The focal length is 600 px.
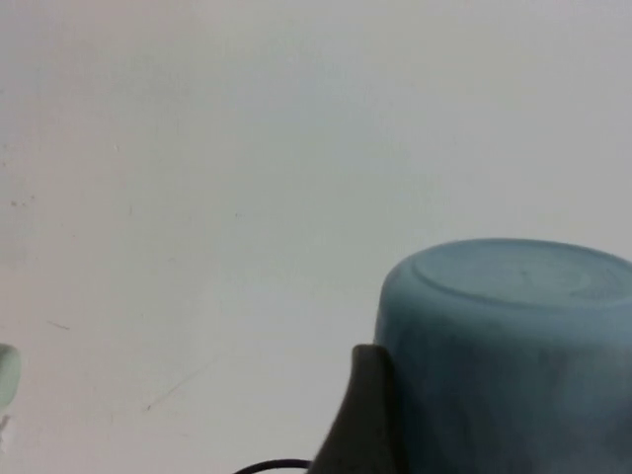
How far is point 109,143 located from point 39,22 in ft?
0.373

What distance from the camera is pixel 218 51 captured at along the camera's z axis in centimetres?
51.2

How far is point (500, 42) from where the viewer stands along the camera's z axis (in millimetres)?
499

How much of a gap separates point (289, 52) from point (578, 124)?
0.251m

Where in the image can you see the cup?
(504, 336)

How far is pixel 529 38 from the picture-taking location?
497 millimetres

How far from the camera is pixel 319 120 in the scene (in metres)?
0.521

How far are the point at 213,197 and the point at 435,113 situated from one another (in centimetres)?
20.8

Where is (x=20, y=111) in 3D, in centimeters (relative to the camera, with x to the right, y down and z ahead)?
(-26.0, -11.5, 52.9)

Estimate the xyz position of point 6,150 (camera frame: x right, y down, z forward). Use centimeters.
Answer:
(-27.7, -8.2, 53.8)

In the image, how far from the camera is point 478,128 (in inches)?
20.30

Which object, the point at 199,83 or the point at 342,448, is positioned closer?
the point at 342,448

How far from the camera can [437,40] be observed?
1.645ft

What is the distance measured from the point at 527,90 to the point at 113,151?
0.361 meters

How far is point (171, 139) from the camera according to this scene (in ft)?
1.738

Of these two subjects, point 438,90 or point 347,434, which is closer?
point 347,434

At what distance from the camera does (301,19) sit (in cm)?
50.3
